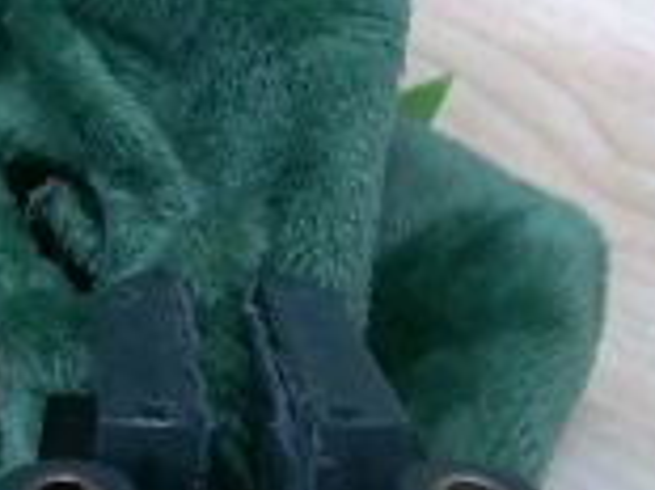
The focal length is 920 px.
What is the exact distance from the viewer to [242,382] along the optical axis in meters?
0.095

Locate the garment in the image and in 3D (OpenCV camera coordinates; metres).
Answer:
(230,52), at (-0.014, -0.026, 0.126)

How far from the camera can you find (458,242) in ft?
0.499

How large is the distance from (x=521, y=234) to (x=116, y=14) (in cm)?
6.9

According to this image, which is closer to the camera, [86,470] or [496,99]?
[86,470]

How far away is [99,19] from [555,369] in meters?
0.085

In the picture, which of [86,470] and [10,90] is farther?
[10,90]

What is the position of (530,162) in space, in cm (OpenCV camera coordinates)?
(4.3, -1.8, 21.5)

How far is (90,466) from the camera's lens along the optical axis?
68 mm

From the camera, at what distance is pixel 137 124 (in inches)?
4.68

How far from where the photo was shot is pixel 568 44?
0.236 metres

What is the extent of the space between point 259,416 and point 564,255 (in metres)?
0.071

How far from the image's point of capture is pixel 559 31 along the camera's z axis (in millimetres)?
239

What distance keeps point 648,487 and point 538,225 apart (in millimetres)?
56

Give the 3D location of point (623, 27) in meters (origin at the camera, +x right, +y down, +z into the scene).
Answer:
(0.067, -0.051, 0.238)

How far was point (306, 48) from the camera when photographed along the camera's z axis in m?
0.122

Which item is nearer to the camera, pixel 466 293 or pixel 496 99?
pixel 466 293

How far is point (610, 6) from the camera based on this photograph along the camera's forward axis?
0.797ft
